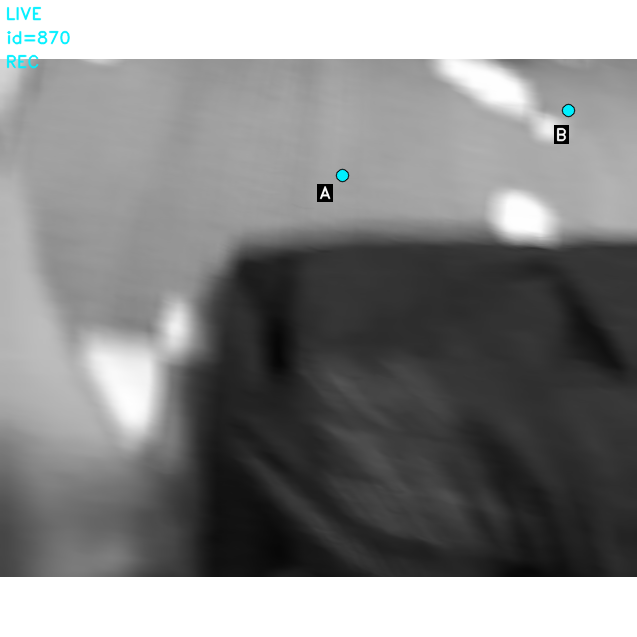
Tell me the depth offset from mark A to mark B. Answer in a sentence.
It's 9.5 cm farther away.
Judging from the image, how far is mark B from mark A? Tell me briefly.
Best guess: 24.5 cm.
